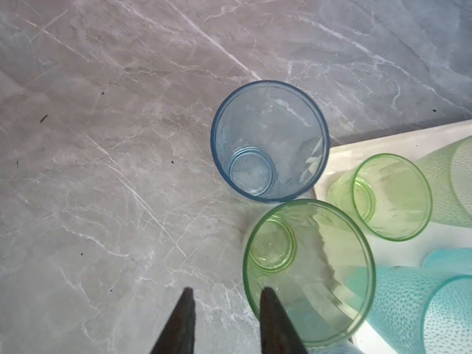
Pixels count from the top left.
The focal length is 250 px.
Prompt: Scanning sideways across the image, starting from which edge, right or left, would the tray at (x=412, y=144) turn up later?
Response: left

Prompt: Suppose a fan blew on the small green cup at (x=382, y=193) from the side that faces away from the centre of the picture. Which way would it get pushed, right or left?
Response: left

